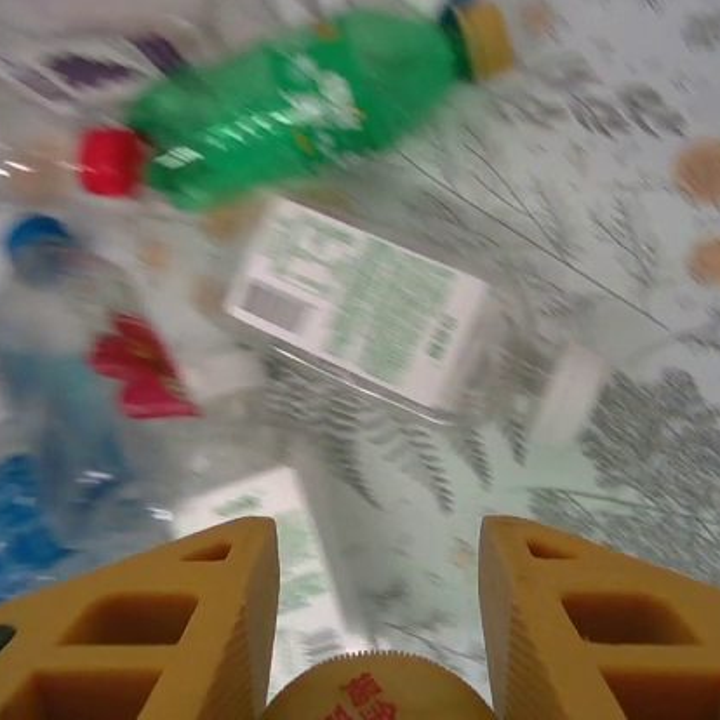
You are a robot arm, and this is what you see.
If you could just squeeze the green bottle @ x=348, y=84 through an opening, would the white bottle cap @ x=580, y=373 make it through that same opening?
yes
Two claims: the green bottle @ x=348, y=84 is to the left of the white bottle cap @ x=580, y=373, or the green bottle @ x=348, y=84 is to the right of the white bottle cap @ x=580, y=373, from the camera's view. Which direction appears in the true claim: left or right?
left
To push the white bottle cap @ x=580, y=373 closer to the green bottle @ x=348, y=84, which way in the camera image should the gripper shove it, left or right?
left
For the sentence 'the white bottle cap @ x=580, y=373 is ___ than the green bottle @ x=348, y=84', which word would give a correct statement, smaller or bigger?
smaller
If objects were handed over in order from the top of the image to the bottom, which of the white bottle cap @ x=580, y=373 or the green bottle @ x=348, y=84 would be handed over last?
the white bottle cap
